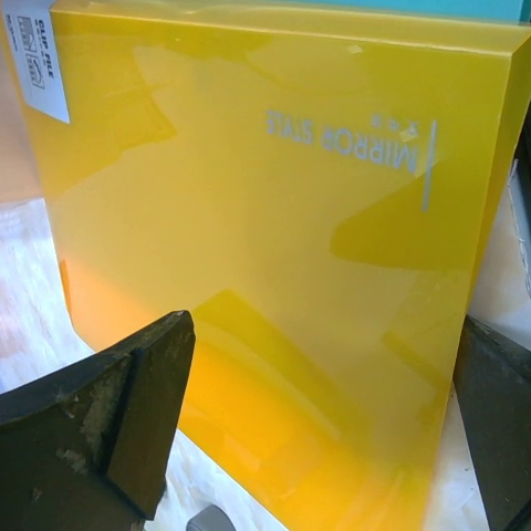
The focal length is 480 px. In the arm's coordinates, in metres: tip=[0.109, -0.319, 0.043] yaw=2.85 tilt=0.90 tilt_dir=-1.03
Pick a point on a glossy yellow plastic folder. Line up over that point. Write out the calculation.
Glossy yellow plastic folder: at (276, 160)
Where the gripper would land: (337, 318)
Error right in the image ≈ -0.019 m
Error up in the image ≈ 0.050 m
Image right, in the arm's axes = (cos(yaw), sin(yaw)) = (cos(2.85), sin(2.85)) = (-0.958, 0.287)
Image up, in the arm's axes = (-sin(yaw), cos(yaw)) = (-0.287, -0.958)
Move = error right × image right + error up × image up = -0.019 × (-0.958, 0.287) + 0.050 × (-0.287, -0.958) = (0.004, -0.053) m
Target = tip + move = (0.109, -0.319) + (0.004, -0.053) = (0.113, -0.372) m
Distance to move = √(0.004² + (-0.053)²) = 0.053 m
Lined up before the move (within 0.02 m)? 0.053 ≥ 0.02, so no
